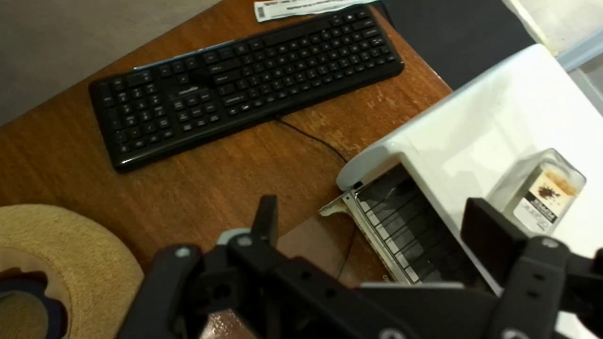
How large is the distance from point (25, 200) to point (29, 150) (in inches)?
2.62

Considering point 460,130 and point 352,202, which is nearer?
point 460,130

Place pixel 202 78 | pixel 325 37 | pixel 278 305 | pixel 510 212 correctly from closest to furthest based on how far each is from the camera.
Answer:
1. pixel 278 305
2. pixel 510 212
3. pixel 202 78
4. pixel 325 37

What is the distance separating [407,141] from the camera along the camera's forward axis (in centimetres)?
31.9

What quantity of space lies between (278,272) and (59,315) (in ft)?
1.38

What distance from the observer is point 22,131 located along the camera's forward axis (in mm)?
457

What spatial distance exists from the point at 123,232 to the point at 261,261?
0.41 meters

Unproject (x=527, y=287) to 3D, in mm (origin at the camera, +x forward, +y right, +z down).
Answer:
(87, 56, 29)

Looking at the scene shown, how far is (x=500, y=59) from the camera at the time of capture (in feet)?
5.46

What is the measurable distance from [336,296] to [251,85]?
46.2 centimetres

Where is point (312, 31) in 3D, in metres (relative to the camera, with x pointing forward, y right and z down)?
(0.556, 0.012, -0.224)

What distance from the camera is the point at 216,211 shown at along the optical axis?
18.55 inches

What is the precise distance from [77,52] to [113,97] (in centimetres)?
6.9

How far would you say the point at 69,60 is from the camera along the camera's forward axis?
45.4cm

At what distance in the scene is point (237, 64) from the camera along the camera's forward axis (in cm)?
51.7

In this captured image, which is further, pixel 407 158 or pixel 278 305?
pixel 407 158

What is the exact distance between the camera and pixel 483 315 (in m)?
0.09

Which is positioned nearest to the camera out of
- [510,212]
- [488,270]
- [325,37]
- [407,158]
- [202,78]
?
[488,270]

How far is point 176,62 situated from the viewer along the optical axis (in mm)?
503

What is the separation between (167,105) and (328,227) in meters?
0.28

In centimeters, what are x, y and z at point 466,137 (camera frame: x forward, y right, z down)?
(33.2, 15.5, -3.2)

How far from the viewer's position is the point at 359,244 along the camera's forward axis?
490 millimetres

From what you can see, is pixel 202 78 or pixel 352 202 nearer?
pixel 352 202
